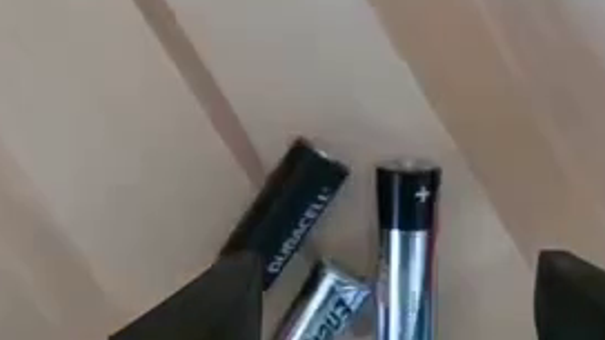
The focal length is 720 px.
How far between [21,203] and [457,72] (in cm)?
10.5

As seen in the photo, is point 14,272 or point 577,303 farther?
point 14,272

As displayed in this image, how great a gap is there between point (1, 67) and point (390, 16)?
88 mm

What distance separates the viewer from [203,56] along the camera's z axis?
0.16 metres

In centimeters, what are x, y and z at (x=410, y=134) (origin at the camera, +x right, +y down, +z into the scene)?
(2.4, -0.8, 16.1)

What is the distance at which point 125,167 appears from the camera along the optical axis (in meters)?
0.17

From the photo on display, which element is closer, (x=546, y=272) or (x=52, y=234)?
(x=546, y=272)

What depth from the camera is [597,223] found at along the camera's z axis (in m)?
0.16

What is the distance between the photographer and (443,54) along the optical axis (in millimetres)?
156

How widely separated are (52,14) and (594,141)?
12.4cm

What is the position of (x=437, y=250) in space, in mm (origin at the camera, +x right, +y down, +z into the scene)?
(31, 18, 163)

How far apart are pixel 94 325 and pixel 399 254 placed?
0.08 meters

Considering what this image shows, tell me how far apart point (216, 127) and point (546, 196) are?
7.6 cm

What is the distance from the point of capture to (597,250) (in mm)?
163

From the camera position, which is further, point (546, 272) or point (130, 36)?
point (130, 36)

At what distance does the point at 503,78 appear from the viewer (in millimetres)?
157

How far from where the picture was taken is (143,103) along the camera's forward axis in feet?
0.54

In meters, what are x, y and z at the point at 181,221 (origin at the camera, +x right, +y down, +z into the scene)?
(-0.028, 0.012, 0.168)

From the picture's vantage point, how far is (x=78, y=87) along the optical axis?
164 millimetres

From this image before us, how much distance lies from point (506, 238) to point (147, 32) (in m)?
0.09

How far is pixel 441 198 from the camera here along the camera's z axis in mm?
162
